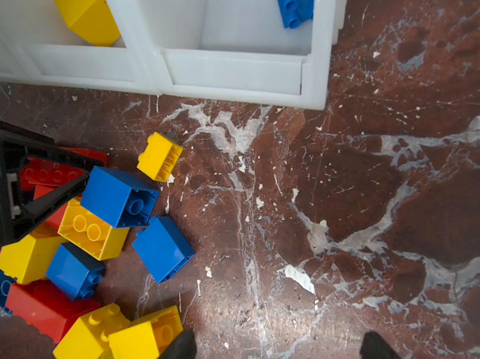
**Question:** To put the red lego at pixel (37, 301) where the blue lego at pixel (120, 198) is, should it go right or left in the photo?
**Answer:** Right

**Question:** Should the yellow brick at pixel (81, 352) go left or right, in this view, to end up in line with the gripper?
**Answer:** Right

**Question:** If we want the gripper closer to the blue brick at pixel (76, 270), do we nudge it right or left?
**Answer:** Left

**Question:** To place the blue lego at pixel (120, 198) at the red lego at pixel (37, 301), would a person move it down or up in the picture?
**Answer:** Down

